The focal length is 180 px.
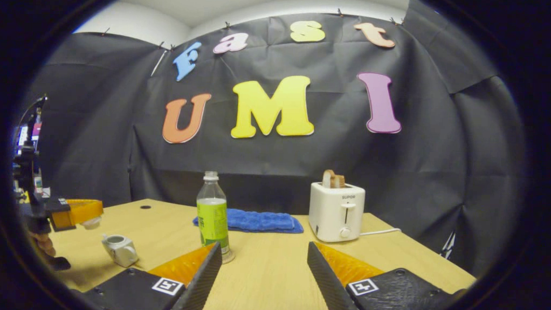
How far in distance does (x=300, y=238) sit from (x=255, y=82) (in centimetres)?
77.1

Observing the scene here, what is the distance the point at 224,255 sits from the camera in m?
0.302

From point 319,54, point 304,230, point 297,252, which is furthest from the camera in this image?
point 319,54

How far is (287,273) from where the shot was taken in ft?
0.870

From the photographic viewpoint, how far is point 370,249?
32.5 centimetres

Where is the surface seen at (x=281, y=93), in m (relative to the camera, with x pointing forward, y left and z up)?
(0.729, -0.028, 0.314)

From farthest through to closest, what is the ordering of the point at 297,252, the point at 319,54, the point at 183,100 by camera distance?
the point at 183,100
the point at 319,54
the point at 297,252

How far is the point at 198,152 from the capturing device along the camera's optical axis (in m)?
0.808

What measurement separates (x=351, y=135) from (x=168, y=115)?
3.376ft

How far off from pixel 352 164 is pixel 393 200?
24.5 cm

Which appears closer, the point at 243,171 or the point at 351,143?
the point at 351,143

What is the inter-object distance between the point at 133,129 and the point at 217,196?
1.225 metres

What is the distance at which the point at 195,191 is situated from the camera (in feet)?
2.564

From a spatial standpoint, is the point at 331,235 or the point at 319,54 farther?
the point at 319,54

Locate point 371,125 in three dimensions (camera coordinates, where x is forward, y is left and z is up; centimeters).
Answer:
(58.2, -36.7, 13.3)

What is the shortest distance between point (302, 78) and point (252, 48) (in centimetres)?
43.7

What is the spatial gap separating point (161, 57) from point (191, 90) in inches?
34.92

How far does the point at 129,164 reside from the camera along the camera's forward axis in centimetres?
93.7

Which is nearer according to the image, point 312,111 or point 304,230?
point 304,230

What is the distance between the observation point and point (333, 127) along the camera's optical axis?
642 millimetres

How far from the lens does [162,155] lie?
87.9 centimetres

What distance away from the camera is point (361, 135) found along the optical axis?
602 millimetres

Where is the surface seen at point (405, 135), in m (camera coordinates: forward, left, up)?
(0.539, -0.511, 0.103)
